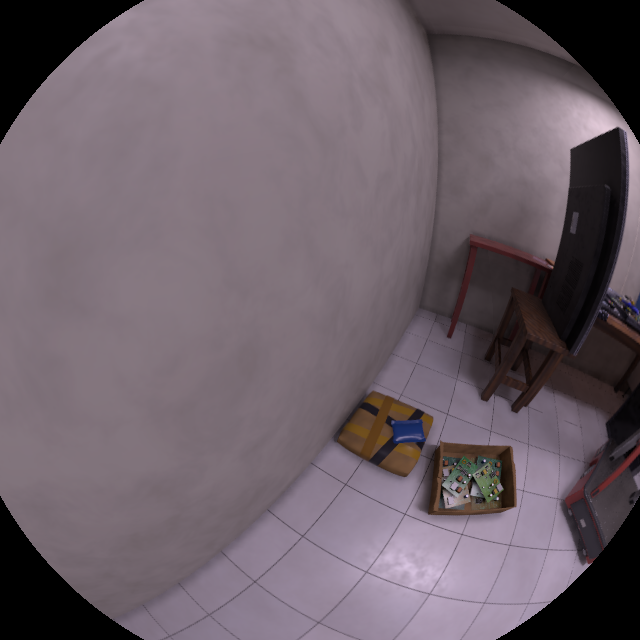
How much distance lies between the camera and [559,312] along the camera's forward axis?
23.65 inches

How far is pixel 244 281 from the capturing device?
0.296 meters

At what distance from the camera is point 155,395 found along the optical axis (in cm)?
21.9

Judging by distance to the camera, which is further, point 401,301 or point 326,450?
point 401,301

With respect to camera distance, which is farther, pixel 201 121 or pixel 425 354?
pixel 425 354

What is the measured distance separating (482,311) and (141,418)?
2.057m

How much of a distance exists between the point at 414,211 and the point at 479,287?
3.320 ft

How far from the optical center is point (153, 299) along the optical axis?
0.635 feet

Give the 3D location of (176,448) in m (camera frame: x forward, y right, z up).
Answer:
(0.260, -0.232, -0.208)

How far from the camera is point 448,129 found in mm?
960

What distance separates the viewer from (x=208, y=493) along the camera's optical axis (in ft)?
1.122

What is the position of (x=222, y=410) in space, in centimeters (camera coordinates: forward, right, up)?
(33.0, -16.7, -15.5)

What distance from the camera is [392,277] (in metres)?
0.872

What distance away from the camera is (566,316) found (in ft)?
1.739

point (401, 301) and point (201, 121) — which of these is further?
point (401, 301)

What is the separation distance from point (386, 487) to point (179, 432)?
847mm

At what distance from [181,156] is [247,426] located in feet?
1.517

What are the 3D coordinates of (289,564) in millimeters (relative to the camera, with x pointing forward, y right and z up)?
(436, -112, -894)

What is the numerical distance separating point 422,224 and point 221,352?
49.52 inches

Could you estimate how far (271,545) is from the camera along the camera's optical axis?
50.2 centimetres

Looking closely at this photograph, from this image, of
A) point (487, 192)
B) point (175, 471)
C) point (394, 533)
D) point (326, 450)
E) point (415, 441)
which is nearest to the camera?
point (175, 471)

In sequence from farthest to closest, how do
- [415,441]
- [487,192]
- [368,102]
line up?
[487,192], [415,441], [368,102]

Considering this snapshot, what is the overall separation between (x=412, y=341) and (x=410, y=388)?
443 millimetres
